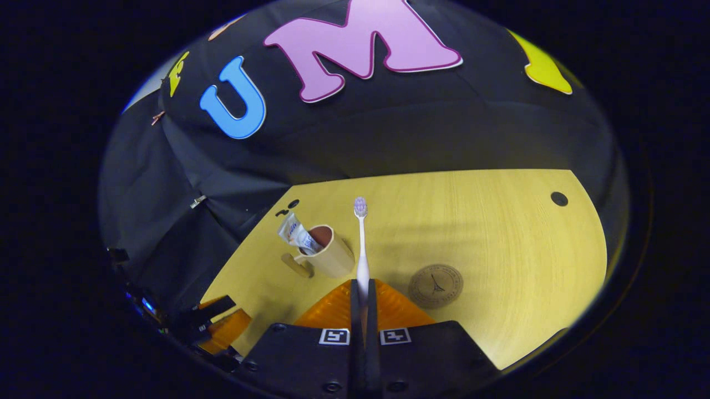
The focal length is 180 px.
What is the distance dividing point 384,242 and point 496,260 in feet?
0.770

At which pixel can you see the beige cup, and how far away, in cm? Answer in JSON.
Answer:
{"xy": [329, 252], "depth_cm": 28.4}

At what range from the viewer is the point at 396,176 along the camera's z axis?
1.793 feet

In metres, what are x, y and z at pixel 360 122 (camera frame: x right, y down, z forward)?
(0.011, -0.229, 0.399)

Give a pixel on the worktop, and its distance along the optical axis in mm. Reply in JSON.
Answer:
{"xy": [499, 221], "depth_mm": 276}

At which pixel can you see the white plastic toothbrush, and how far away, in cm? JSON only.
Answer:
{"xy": [361, 244], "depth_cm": 16.7}

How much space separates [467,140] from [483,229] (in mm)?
239

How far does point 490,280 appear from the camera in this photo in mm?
203

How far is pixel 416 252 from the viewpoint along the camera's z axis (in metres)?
0.316

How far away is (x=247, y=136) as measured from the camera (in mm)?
498

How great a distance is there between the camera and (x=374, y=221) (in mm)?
432

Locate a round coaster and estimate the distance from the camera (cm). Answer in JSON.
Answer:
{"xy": [436, 285], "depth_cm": 24.8}

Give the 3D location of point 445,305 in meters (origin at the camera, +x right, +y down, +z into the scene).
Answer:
(0.140, 0.180, 0.211)

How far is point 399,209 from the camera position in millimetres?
429

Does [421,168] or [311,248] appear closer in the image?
[311,248]

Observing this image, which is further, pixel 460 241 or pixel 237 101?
pixel 237 101

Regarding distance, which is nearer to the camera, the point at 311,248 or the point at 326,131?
the point at 311,248

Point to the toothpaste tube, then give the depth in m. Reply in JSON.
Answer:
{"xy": [294, 231], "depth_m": 0.290}

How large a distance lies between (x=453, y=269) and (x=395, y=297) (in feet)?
0.689

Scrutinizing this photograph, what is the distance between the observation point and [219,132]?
0.498m

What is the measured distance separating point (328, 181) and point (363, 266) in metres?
0.579

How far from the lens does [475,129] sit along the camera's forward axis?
0.306 m
